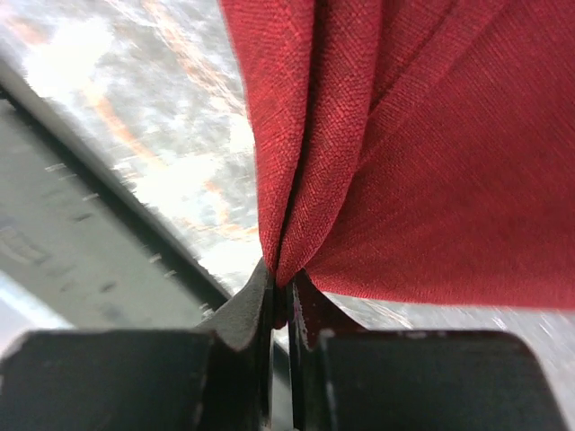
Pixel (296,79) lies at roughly 89 millimeters from the camera.
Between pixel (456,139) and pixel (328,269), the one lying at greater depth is pixel (328,269).
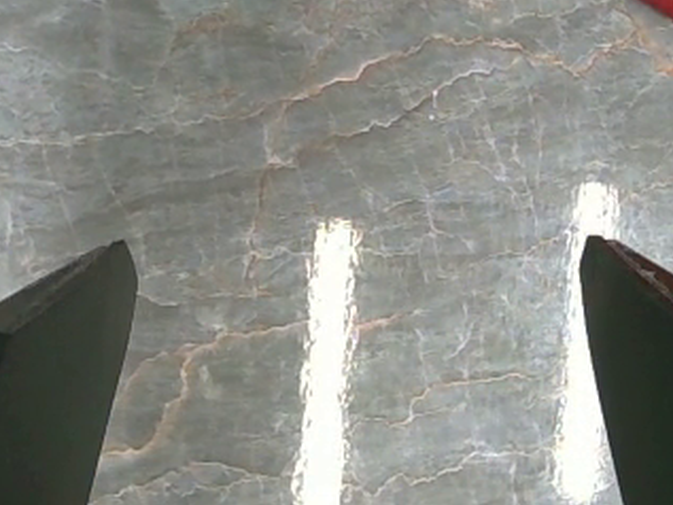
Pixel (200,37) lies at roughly 293 millimeters from the camera.
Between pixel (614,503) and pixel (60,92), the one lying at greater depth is pixel (614,503).
